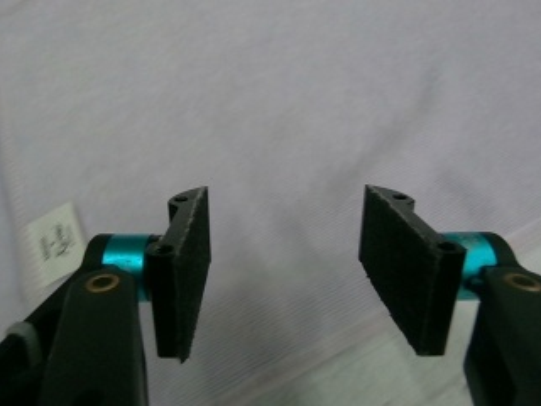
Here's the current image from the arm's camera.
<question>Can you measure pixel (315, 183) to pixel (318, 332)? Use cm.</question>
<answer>Approx. 6.1 cm.</answer>
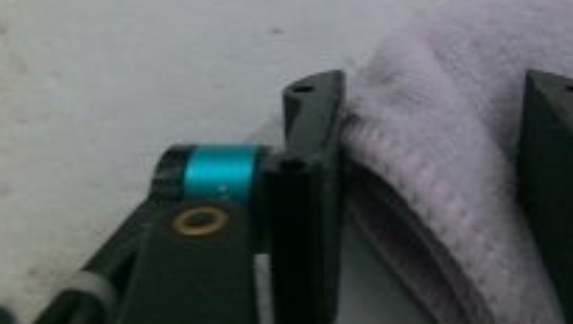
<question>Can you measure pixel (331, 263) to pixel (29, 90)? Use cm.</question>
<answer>Approx. 7.5 cm.</answer>
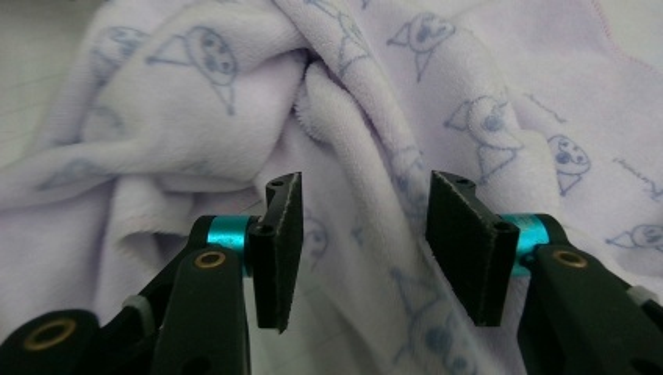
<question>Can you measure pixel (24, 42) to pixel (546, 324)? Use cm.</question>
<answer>Approx. 29.2 cm.</answer>
